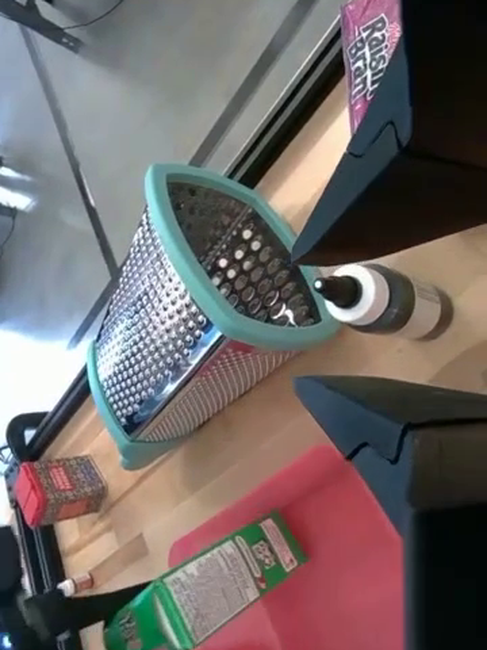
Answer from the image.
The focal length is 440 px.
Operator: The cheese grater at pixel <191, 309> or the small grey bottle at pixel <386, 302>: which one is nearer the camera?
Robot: the small grey bottle
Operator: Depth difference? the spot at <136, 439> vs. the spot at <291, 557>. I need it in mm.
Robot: roughly 66 millimeters
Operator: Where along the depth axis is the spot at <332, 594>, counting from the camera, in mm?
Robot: roughly 300 millimeters
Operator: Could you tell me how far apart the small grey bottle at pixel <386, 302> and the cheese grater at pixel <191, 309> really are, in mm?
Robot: roughly 108 millimeters
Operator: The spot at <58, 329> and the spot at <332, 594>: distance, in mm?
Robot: roughly 2528 millimeters
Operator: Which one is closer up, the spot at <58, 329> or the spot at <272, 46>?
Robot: the spot at <272, 46>
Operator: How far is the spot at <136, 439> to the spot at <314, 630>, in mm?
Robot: roughly 197 millimeters
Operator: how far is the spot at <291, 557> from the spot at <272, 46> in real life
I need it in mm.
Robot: roughly 1763 millimeters
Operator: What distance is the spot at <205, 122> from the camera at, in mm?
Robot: roughly 1835 millimeters
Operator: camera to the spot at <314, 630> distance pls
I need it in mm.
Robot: roughly 306 millimeters
